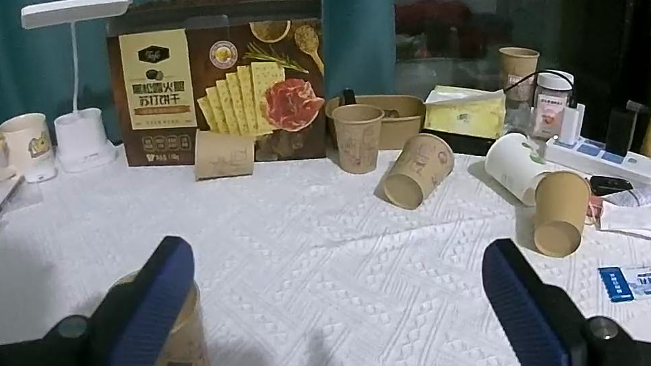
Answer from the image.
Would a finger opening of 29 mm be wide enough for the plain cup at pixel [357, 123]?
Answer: no
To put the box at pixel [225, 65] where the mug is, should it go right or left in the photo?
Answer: left
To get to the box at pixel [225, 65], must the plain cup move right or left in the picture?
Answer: left
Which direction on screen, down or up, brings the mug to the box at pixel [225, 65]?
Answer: up
